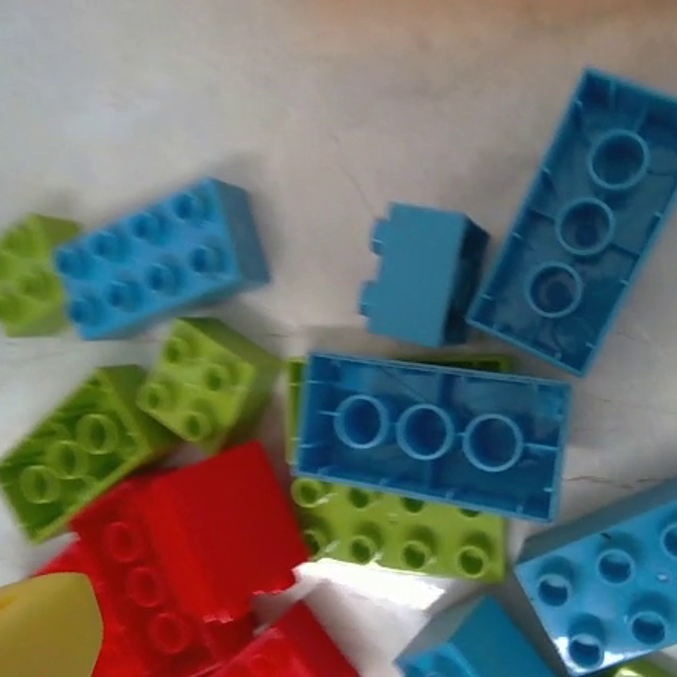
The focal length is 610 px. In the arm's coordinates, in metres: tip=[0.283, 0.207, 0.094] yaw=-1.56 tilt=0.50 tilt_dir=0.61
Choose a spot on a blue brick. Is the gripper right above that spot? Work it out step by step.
Blue brick: at (433, 435)
Going straight down, the gripper lands at: (459, 516)
Error right in the image ≈ -0.007 m
Error up in the image ≈ 0.017 m
Image right, in the arm's axes = (cos(yaw), sin(yaw)) = (cos(-1.56), sin(-1.56)) = (0.011, -1.000)
Image up, in the arm's axes = (-sin(yaw), cos(yaw)) = (1.000, 0.011)
Move = error right * image right + error up * image up = -0.007 * (0.011, -1.000) + 0.017 * (1.000, 0.011) = (0.017, 0.007) m
New position = tip + move = (0.283, 0.207) + (0.017, 0.007) = (0.300, 0.214) m
Length of the move = sqrt(0.017^2 + 0.007^2) = 0.018 m
Lined up (within 0.02 m)? 0.018 < 0.02, so yes
